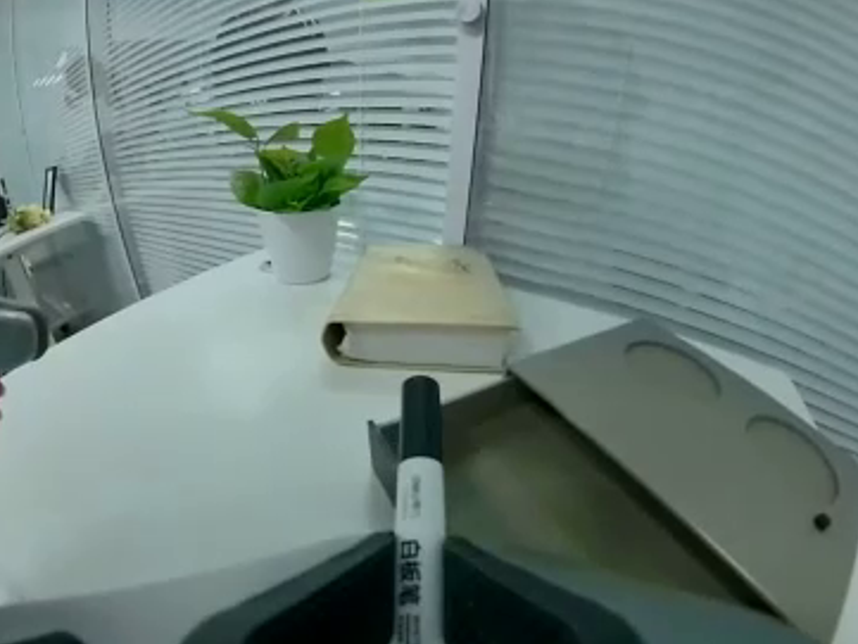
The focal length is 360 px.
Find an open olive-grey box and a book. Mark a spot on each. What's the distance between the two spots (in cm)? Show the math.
Open olive-grey box: at (578, 485), depth: about 21.2 cm
Book: at (424, 312), depth: about 29.3 cm
Difference across the image: about 15.7 cm
Depth difference = 29.3 - 21.2 = 8.1 cm
Distance = sqrt(difference across the image^2 + depth difference^2) = sqrt(15.7^2 + 8.1^2) = 17.7 cm
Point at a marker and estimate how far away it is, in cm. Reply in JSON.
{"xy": [419, 476], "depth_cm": 12.2}
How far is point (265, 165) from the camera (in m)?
0.367
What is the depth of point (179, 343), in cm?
31.7
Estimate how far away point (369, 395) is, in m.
0.277
